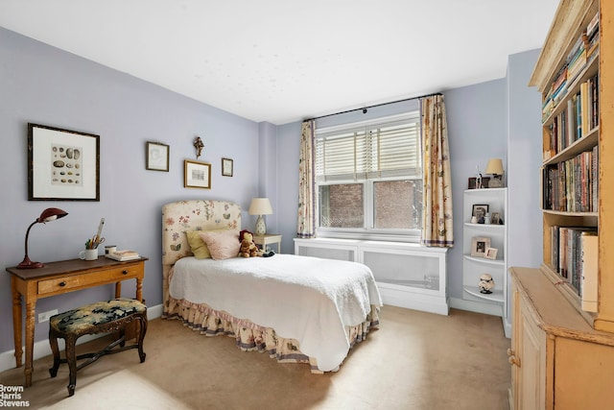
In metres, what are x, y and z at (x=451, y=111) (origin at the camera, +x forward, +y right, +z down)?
(3.47, 1.77, -1.14)

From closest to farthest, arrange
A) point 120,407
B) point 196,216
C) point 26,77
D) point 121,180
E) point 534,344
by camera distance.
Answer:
point 534,344 < point 120,407 < point 26,77 < point 121,180 < point 196,216

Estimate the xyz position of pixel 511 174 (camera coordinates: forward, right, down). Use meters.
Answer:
(2.71, 1.96, -0.29)

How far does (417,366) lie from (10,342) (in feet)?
10.6

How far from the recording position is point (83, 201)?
2.64 metres

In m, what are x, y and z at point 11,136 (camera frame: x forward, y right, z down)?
(2.25, -2.35, -0.54)

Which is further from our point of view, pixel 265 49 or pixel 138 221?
pixel 138 221

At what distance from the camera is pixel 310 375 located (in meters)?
2.12

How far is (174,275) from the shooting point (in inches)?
124

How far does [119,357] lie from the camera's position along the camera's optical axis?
238 centimetres

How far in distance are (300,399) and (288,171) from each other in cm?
343

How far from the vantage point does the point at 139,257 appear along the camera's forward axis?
2.64 m

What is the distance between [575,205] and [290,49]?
2315mm

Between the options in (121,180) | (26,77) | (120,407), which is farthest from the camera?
(121,180)

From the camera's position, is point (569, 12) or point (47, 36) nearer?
point (569, 12)

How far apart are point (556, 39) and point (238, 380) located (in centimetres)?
274

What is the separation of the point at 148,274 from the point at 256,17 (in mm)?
2812

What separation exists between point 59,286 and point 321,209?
3280 millimetres

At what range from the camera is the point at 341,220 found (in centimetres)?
442

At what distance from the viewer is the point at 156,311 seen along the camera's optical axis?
3238 millimetres

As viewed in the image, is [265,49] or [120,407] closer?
[120,407]

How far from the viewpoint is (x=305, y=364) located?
227 cm

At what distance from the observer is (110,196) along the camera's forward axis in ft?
9.32
